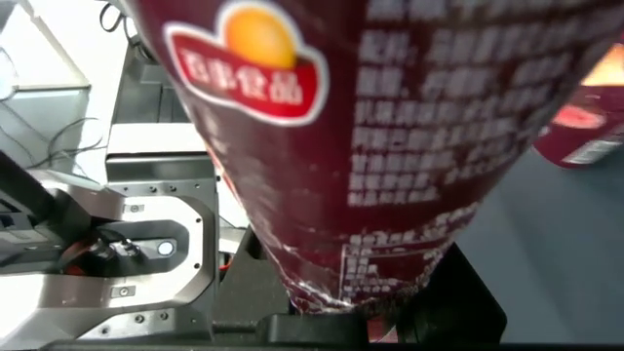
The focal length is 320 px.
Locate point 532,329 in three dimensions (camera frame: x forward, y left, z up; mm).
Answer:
(223, -156, -109)

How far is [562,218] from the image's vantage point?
0.267 metres

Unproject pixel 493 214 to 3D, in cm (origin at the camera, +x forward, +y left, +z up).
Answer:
(26.2, -15.0, -3.4)

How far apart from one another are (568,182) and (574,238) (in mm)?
53

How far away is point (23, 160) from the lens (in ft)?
3.876

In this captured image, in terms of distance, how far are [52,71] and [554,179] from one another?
171.8 cm

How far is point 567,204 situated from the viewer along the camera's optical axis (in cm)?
27.3

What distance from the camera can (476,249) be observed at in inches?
9.74

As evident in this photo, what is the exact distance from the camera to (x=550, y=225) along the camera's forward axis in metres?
0.262

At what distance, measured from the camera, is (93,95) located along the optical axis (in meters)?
1.337

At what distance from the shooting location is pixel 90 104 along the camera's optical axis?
1312 millimetres

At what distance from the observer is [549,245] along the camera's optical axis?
25.5 cm

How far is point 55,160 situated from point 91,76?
42.1 centimetres

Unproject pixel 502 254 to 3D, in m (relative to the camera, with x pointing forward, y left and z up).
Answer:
(0.246, -0.148, -0.063)

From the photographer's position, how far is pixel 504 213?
26.4cm
